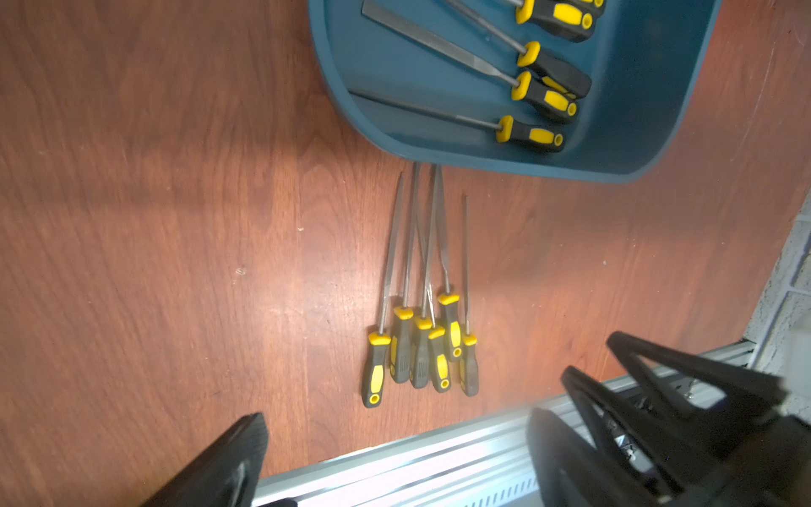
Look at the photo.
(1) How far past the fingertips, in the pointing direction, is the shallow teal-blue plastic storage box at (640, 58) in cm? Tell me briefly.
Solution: Approx. 19.1 centimetres.
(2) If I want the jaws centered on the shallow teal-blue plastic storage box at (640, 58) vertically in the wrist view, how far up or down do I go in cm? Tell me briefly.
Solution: The shallow teal-blue plastic storage box at (640, 58) is 11.7 centimetres up.
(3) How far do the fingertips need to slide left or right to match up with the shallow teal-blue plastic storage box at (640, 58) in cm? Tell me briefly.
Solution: Something like 18.1 centimetres right.
